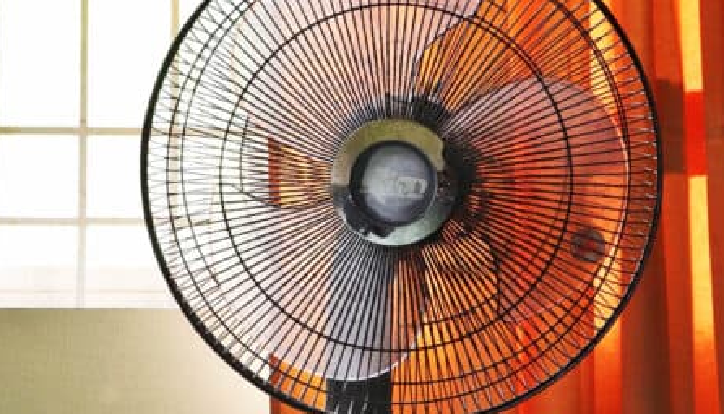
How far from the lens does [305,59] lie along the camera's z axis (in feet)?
3.48

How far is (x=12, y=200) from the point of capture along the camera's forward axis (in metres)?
1.72

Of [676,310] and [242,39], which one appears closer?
[242,39]

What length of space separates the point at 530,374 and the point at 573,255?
13 centimetres

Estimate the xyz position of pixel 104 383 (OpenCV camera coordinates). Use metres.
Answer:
(-0.37, 0.26, 1.59)

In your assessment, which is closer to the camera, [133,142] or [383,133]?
[383,133]

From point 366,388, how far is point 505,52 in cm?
36

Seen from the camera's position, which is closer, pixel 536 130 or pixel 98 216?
pixel 536 130

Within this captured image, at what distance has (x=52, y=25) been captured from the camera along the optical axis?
1738 mm

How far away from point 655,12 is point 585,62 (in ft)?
1.41

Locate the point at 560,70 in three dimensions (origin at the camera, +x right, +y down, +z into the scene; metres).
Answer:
(0.20, -0.14, 1.13)

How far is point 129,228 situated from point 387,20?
2.69 ft

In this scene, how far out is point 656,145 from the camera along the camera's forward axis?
3.47 ft

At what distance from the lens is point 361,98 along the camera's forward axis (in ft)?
3.43

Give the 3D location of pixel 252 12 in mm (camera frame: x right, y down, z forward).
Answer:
(-107, -189, 1069)

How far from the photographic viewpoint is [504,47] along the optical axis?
1069 millimetres

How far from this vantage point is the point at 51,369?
1.59m

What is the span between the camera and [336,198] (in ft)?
3.40

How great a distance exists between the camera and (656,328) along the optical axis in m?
1.47

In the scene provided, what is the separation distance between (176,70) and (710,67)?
774mm

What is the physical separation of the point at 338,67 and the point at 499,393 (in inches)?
14.5
